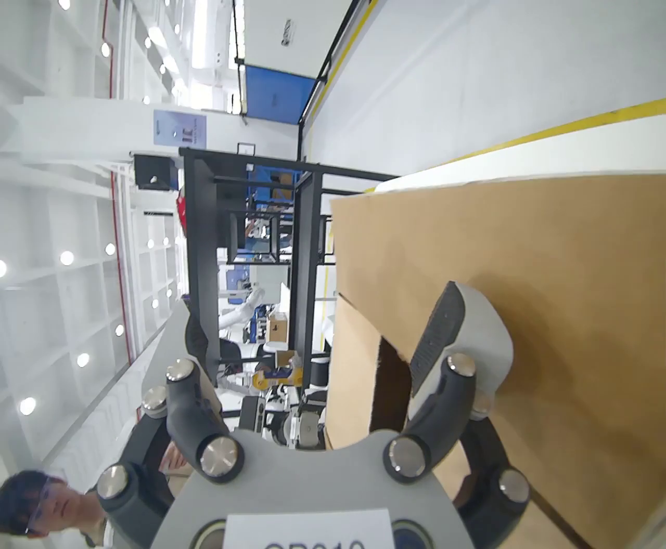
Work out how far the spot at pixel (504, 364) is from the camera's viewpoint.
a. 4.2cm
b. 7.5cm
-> b. 7.5cm
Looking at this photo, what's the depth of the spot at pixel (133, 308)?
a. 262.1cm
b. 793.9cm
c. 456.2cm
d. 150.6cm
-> c. 456.2cm
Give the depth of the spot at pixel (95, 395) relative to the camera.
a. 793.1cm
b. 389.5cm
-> b. 389.5cm
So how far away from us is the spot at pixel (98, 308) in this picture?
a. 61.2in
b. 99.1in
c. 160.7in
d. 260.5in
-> c. 160.7in
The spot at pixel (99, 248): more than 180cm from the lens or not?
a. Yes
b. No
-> a. Yes
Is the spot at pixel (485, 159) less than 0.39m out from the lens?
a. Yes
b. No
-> a. Yes
